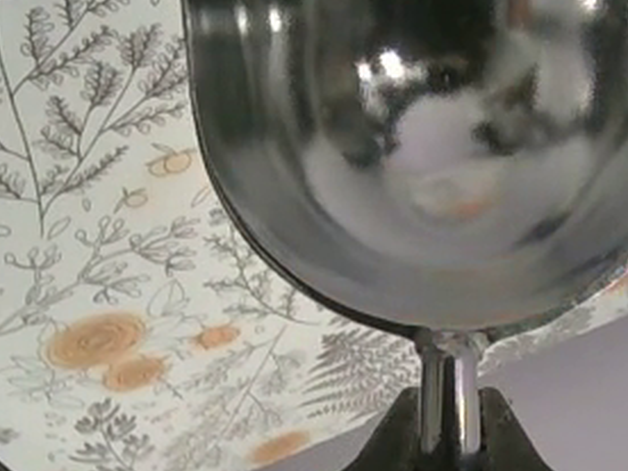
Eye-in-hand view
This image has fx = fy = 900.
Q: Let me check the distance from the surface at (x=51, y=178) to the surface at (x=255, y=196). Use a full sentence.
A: The vector from the surface at (x=51, y=178) to the surface at (x=255, y=196) has a length of 18.0 centimeters.
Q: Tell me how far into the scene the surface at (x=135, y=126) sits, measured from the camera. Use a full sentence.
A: Looking through the camera, the surface at (x=135, y=126) is about 28.0 centimeters away.
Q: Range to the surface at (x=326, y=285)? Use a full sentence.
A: The surface at (x=326, y=285) lies at roughly 11.6 centimeters from the camera.
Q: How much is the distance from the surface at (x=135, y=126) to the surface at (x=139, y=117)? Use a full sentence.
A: The distance of the surface at (x=135, y=126) from the surface at (x=139, y=117) is about 0.4 centimeters.
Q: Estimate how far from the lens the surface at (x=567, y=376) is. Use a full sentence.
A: The camera sees the surface at (x=567, y=376) at a depth of 63.1 centimeters.
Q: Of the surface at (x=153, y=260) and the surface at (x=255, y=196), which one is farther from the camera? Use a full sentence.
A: Checking the surface at (x=255, y=196) against the surface at (x=153, y=260), the farther from the camera turns out to be the surface at (x=153, y=260).
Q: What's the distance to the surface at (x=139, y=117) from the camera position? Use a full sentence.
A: In this image, the depth of the surface at (x=139, y=117) is roughly 27.8 centimeters.
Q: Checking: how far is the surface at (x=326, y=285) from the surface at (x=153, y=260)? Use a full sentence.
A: Going straight from the surface at (x=326, y=285) to the surface at (x=153, y=260) covers 23.4 centimeters.
